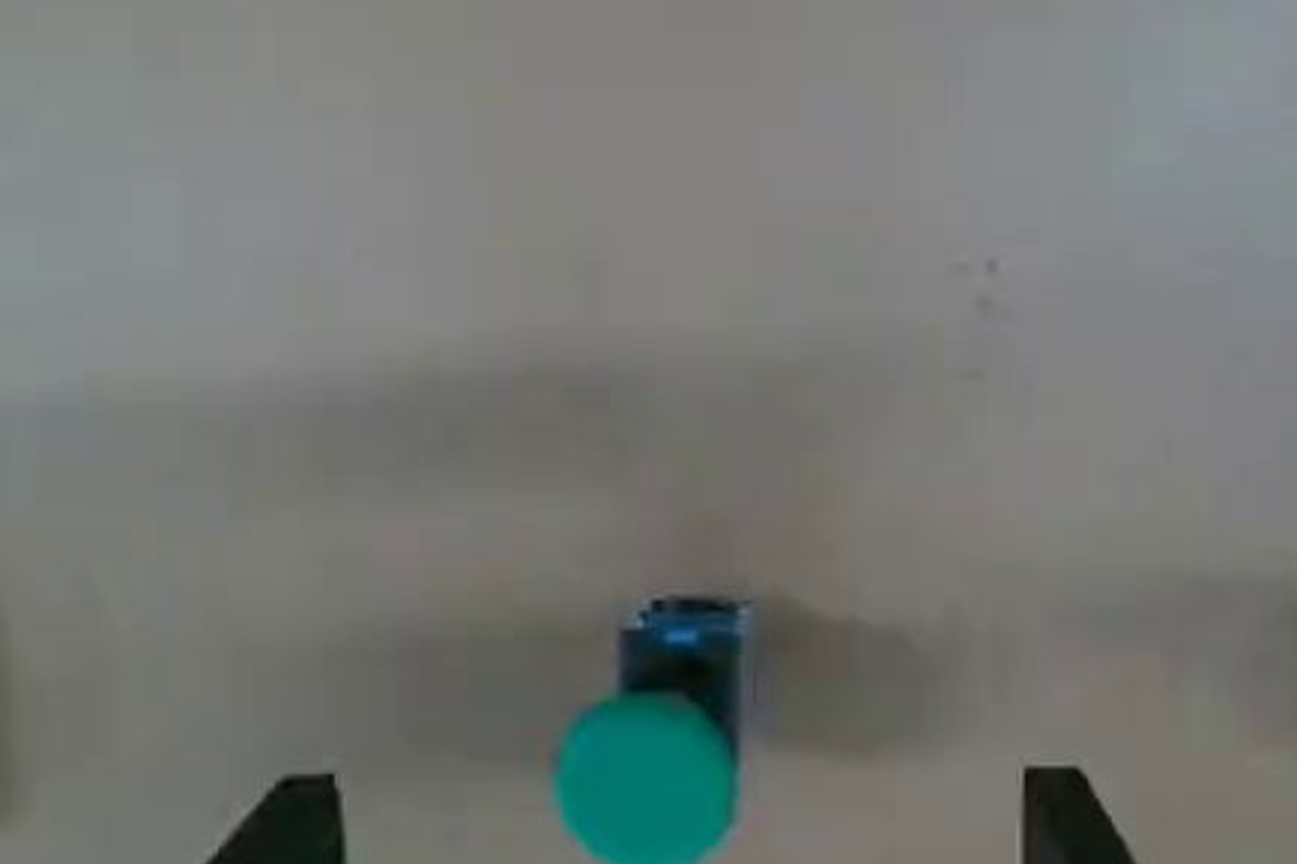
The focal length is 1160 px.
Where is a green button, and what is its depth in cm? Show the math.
Pixel: (644, 778)
Edges: (557, 783), (736, 783)
Size in the image = 736 - 557 = 179 px
Real size ≈ 3.8 cm
Depth = focal length * real size / size in the image = 1160 * 3.8 / 179 = 24.6 cm
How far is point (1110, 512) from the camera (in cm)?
29.5
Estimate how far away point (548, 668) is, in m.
0.32
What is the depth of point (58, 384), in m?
0.32
